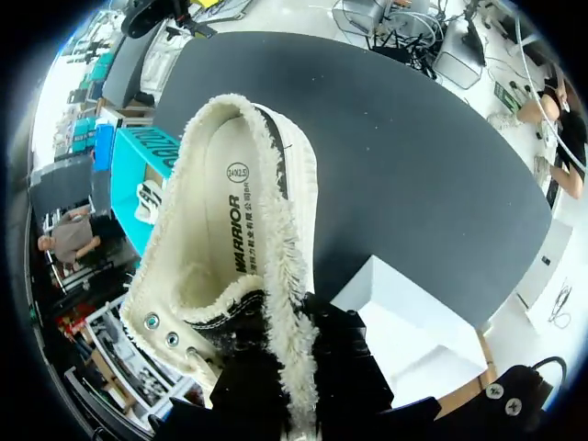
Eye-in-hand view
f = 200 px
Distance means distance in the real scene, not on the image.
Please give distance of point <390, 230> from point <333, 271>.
They're about 14.0 centimeters apart.

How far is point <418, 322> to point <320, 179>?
Roughly 28.6 centimeters.

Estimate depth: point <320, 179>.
33.7 centimeters or so.

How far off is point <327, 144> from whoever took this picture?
The camera is 31.7 centimeters from point <327, 144>.

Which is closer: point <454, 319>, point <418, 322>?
Point <418, 322>, I think.

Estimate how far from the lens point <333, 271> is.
That's 38.1 centimeters.

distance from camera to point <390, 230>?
Somewhere near 32.0 centimeters.

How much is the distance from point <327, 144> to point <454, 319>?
About 44.1 centimeters, straight-line.

